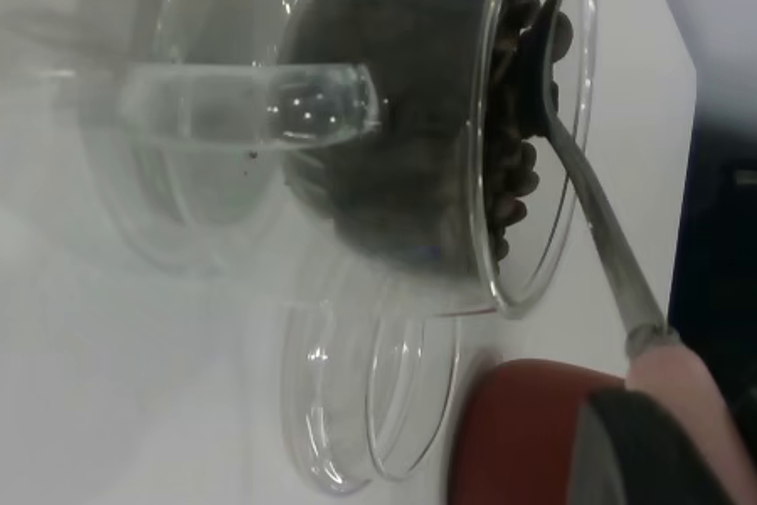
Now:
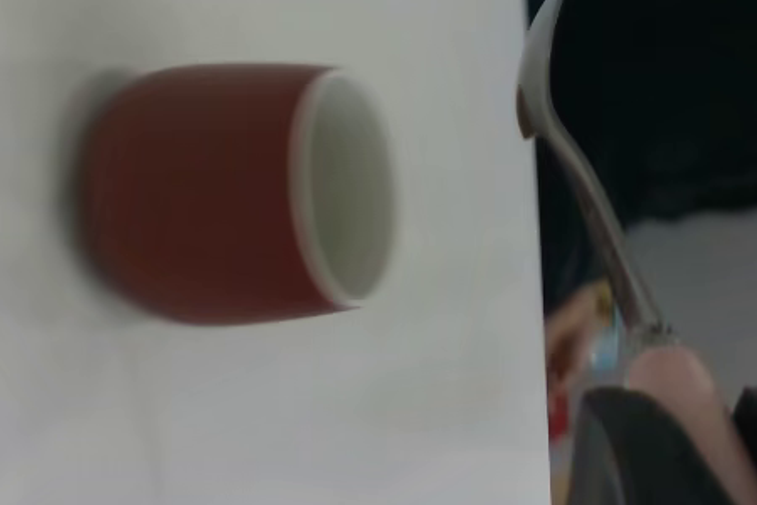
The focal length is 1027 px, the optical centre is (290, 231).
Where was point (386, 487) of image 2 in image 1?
out of view
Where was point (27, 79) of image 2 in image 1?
[441, 376]
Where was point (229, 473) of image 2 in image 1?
out of view
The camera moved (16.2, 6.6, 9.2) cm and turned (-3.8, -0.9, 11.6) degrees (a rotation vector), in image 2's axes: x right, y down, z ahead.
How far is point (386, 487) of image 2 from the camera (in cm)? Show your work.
Same point in image 1: out of view, so can't triangulate
Depth ≈ 56.5 cm
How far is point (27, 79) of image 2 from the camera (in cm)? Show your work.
Same point in image 1: (441, 376)
Lens distortion: small
With the camera's turn undone = (441, 376) rotated by (3.8, 0.9, -11.6) degrees = (476, 273)
Disparity in x = 476 - 27 = 449 px
Pixels from centre = 476 - 290 = 186 px
Depth = (focal length × move right - pixels from centre × move ahead) / disparity = (1027 × 16.2 - 186 × 9.2) / 449 = (16637.4 - 1711.2) / 449 = 14926.2 / 449 = 33.2 cm
